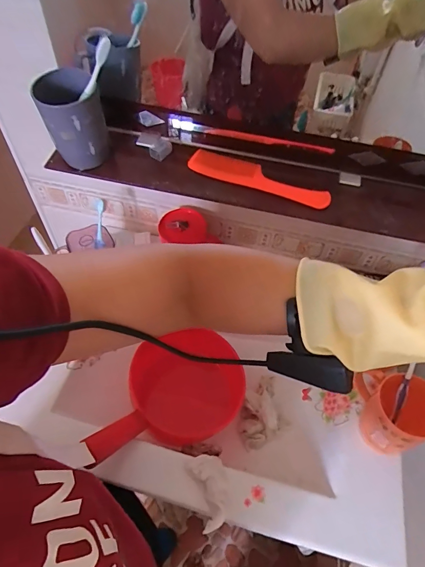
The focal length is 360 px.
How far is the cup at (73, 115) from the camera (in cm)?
49.4
